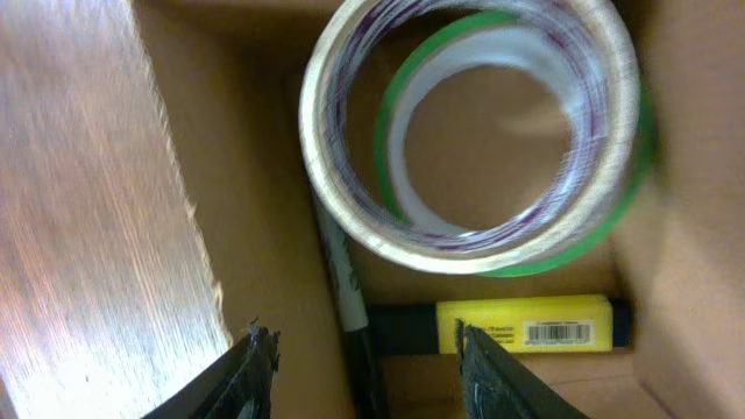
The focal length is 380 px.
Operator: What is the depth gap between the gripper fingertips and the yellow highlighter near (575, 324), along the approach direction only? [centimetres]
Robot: 5.9 centimetres forward.
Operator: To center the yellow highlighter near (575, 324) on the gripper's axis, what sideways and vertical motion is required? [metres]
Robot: You'd move 0.091 metres to the right and 0.044 metres down.
